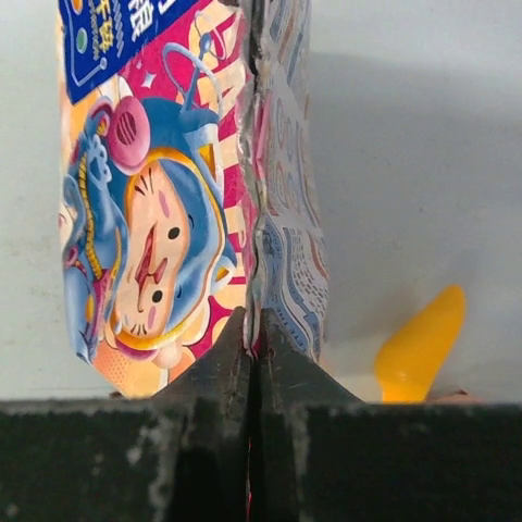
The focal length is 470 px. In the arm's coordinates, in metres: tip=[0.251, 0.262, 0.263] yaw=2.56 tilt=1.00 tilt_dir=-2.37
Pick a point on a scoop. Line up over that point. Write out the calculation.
Scoop: pixel (413, 352)
Spot straight below the gripper: (163, 308)
Gap right in the image: about 0.212 m
Gap up in the image: about -0.042 m
Image right, in the arm's axes = (cos(yaw), sin(yaw)) = (cos(2.56), sin(2.56)) = (-0.836, 0.549)
Image up, in the arm's axes = (-sin(yaw), cos(yaw)) = (-0.549, -0.836)
Move = gap right * image right + gap up * image up = 0.212 * (-0.836, 0.549) + (-0.042) * (-0.549, -0.836) = (-0.154, 0.151) m
Target = tip + move = (0.251, 0.262) + (-0.154, 0.151) = (0.097, 0.413) m
Length of the move = sqrt((-0.154)^2 + 0.151^2) = 0.216 m
Lined up to begin with (within 0.02 m)? 0.216 >= 0.02, so no
